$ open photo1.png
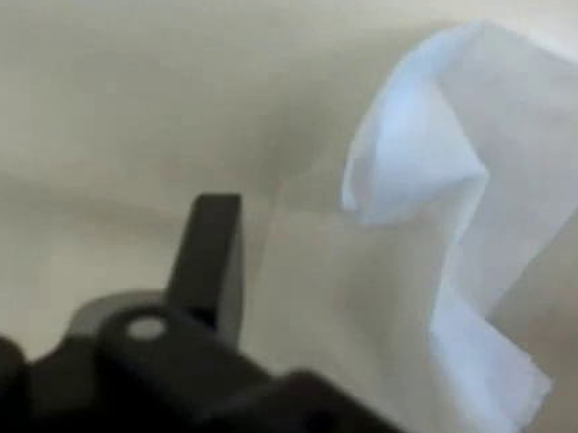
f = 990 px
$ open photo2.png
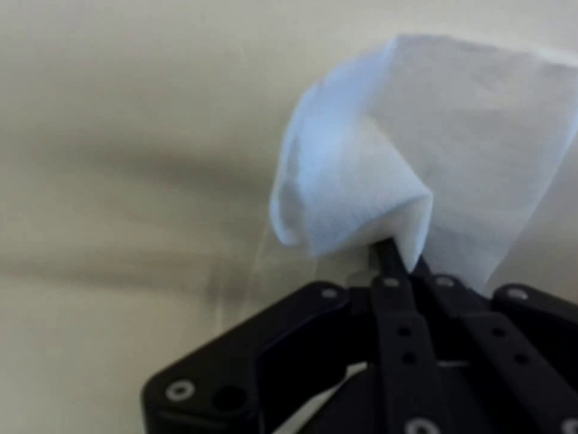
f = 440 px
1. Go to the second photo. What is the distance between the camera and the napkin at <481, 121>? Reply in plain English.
The distance from the camera to the napkin at <481, 121> is 150 millimetres.
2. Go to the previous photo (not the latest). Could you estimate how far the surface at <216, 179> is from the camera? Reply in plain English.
The distance between the lens and the surface at <216, 179> is 316 millimetres.
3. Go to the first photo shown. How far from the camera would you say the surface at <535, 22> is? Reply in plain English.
The surface at <535, 22> appears at a camera distance of 291 millimetres.
